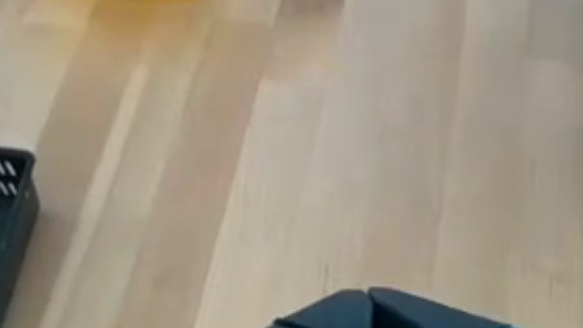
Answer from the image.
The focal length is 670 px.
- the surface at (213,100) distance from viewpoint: 0.495 m
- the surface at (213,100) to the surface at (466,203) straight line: 0.196 m
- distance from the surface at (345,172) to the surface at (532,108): 0.147 m
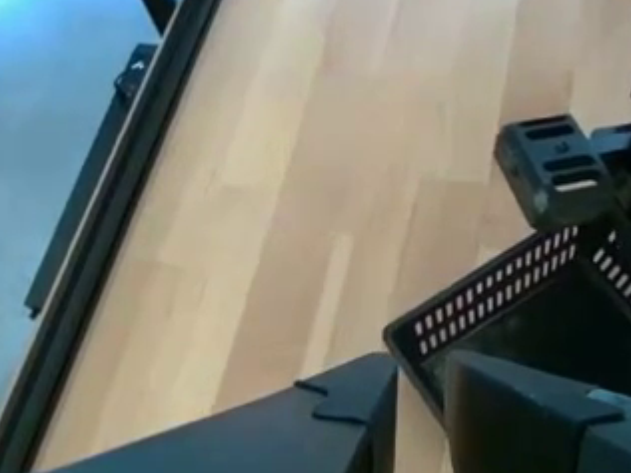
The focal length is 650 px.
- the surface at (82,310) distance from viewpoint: 0.439 m
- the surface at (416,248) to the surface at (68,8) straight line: 1.955 m
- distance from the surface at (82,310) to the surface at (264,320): 0.123 m
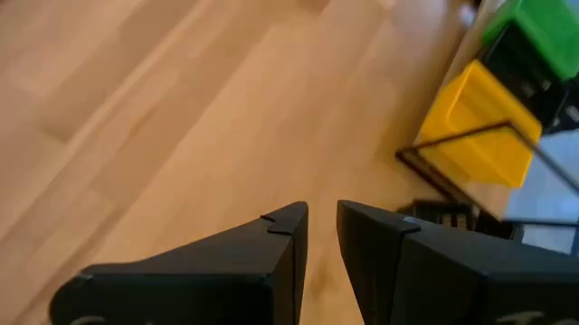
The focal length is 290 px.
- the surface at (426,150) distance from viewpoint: 0.440 m
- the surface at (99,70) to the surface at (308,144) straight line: 0.280 m
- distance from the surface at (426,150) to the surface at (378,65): 0.174 m
